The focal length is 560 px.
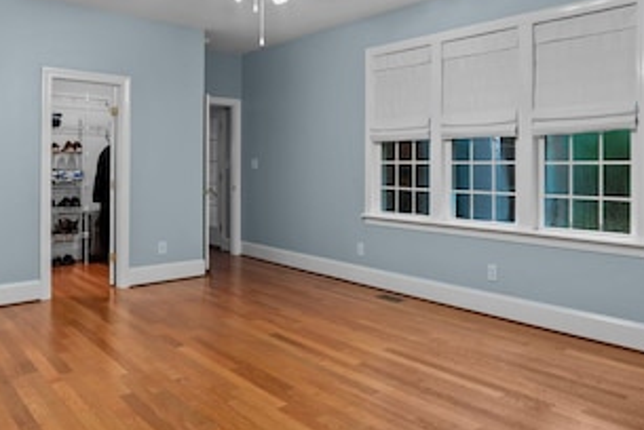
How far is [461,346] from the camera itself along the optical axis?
3.87 meters

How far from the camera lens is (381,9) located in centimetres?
537

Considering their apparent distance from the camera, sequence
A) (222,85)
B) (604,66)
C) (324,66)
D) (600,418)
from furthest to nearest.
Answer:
(222,85), (324,66), (604,66), (600,418)

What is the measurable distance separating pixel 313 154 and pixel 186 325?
2.71 metres

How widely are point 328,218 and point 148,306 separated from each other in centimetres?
214

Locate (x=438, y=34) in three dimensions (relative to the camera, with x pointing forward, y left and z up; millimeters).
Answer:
(4935, -1078, 1664)

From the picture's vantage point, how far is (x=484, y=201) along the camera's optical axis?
15.9 ft

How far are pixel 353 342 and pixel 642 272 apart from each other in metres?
2.04

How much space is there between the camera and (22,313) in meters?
5.03

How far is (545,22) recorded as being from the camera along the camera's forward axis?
4074 millimetres

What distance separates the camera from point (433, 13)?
4.98m

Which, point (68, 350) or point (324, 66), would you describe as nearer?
point (68, 350)

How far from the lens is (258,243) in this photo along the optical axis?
752 cm

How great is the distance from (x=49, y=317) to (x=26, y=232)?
3.08ft

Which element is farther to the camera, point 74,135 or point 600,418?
point 74,135

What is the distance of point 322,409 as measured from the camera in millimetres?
2945

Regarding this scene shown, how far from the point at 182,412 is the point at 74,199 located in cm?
571

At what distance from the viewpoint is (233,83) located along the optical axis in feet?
25.0

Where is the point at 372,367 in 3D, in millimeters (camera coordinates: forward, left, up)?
(3516, -332, -940)

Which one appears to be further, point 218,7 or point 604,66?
point 218,7

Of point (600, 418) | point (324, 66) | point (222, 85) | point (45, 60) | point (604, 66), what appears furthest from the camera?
point (222, 85)

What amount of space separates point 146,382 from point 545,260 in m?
2.92

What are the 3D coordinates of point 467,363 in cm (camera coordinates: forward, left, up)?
(354, -94, -94)
